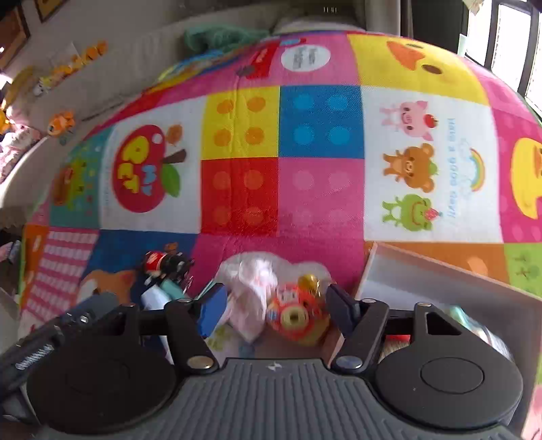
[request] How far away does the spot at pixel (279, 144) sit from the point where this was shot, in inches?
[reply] 11.2 in
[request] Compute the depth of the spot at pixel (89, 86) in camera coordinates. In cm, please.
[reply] 85.9 cm
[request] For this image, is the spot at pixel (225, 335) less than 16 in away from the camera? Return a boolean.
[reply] true
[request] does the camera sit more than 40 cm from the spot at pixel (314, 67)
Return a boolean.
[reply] false
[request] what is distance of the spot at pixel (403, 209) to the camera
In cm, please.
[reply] 26.8 cm
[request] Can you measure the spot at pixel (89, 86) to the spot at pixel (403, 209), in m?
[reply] 1.427 m
